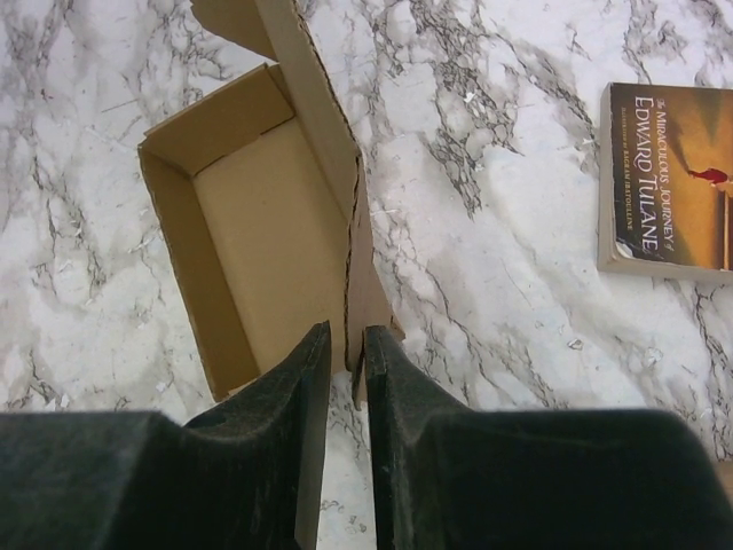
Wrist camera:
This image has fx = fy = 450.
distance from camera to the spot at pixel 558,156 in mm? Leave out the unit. 304
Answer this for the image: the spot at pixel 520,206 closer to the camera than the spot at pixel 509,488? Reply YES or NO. NO
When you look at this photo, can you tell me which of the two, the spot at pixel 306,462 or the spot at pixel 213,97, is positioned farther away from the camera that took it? spot at pixel 213,97
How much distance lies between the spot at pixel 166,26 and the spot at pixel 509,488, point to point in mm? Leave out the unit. 435
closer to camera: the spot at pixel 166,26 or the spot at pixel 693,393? spot at pixel 693,393
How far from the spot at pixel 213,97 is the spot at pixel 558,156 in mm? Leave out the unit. 228
